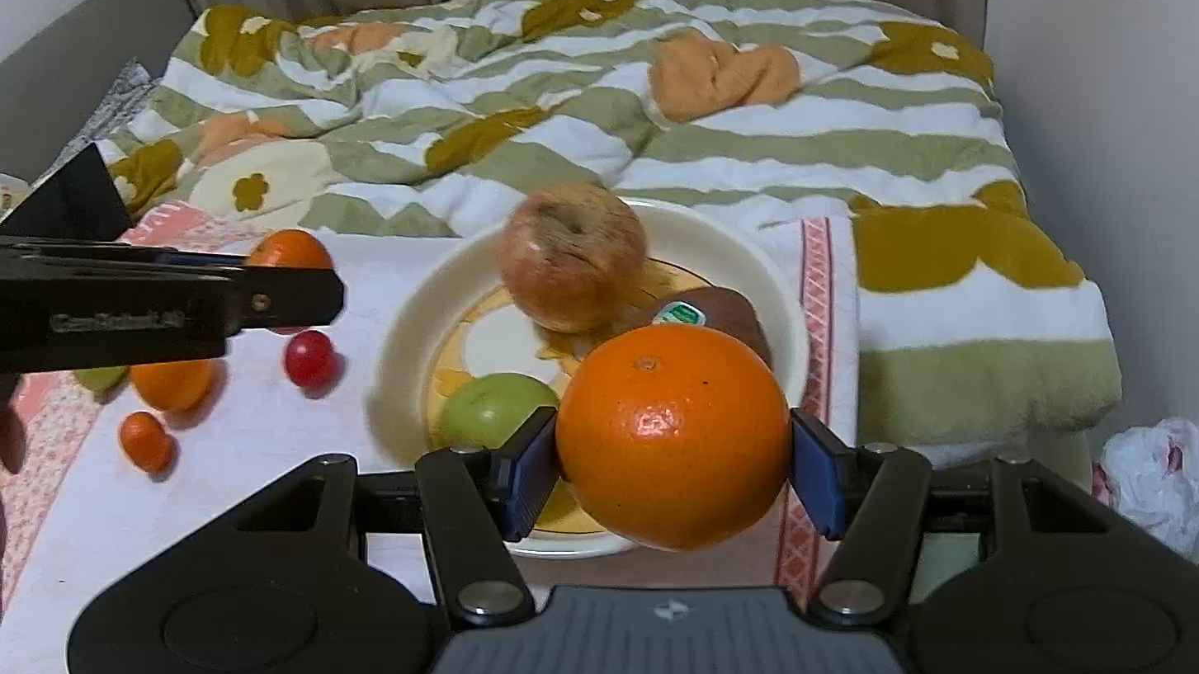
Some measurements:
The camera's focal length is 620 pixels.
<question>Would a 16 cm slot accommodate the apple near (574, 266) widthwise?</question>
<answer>Yes</answer>
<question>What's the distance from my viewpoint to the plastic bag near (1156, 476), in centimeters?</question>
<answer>45.1</answer>
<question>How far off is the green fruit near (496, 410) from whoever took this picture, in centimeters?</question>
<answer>22.0</answer>
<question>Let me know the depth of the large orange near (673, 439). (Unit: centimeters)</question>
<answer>11.3</answer>
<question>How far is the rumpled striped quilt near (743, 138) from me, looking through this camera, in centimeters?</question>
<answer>77.8</answer>
